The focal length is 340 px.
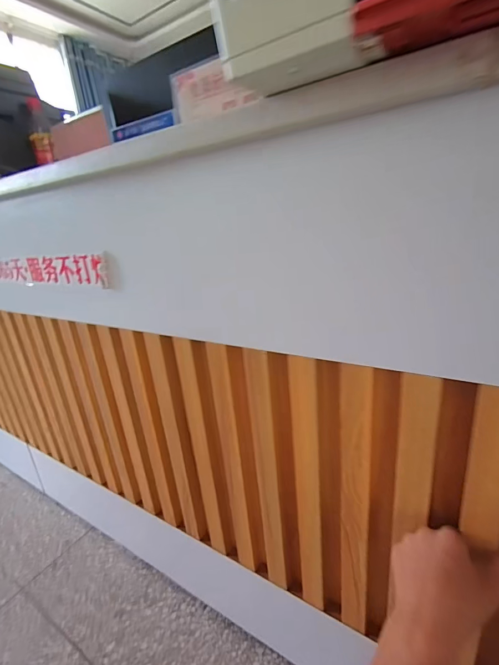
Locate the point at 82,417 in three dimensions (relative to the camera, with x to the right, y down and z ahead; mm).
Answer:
(-396, 202, 801)

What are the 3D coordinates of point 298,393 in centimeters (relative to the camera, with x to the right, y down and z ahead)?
(6.2, 7.7, 42.4)

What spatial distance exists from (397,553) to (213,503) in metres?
0.35

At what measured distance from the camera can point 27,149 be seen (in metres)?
0.91

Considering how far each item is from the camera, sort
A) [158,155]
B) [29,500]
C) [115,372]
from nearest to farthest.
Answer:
1. [158,155]
2. [115,372]
3. [29,500]

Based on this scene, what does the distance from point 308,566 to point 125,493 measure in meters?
0.47

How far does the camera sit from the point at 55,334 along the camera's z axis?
2.385ft

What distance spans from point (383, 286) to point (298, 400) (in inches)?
15.53

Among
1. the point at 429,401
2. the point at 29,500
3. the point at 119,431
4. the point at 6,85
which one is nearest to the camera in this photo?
the point at 429,401

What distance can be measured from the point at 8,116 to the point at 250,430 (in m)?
1.00

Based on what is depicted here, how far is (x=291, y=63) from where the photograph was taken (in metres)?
0.25

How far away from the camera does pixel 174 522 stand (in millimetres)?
730

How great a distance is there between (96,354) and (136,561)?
617mm

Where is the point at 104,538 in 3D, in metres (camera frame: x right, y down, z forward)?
(-0.418, 0.596, 0.971)

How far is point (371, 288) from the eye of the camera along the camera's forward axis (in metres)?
0.72

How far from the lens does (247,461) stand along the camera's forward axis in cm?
52.5

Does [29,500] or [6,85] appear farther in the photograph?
[29,500]

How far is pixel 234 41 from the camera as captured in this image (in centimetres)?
25.7

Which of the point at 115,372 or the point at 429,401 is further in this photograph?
the point at 115,372

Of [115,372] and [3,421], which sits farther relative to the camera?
[3,421]

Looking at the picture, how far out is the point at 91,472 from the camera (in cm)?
87.0

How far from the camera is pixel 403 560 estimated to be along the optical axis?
1.183 ft

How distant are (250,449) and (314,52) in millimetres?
468
